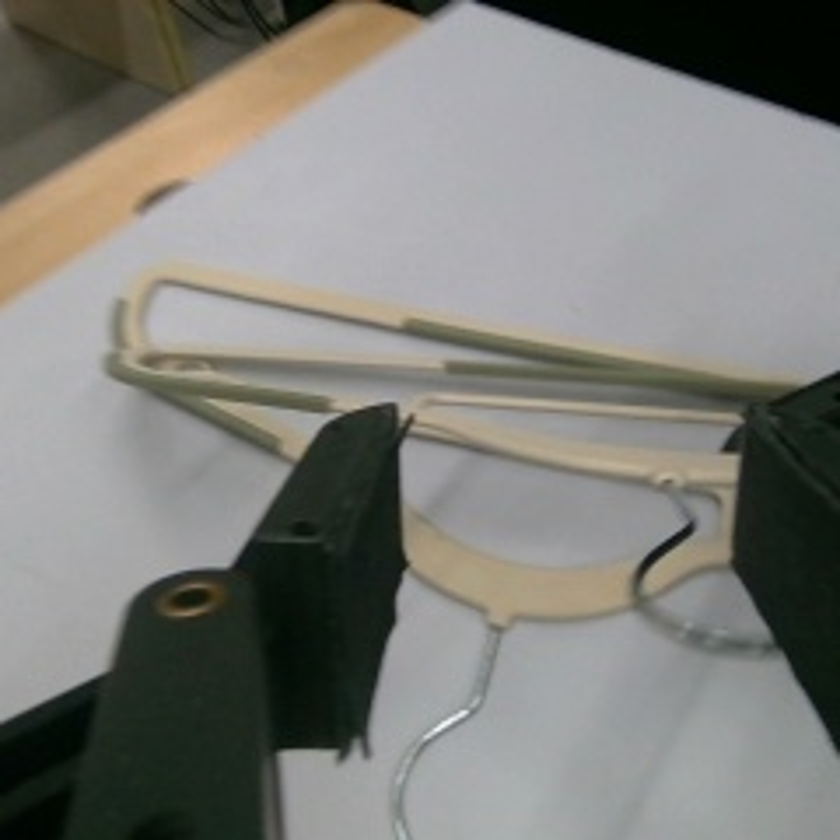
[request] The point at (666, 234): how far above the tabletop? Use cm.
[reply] 0.0 centimetres
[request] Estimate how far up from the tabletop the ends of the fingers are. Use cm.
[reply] 15.6 centimetres
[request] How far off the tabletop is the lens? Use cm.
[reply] 25.2 centimetres
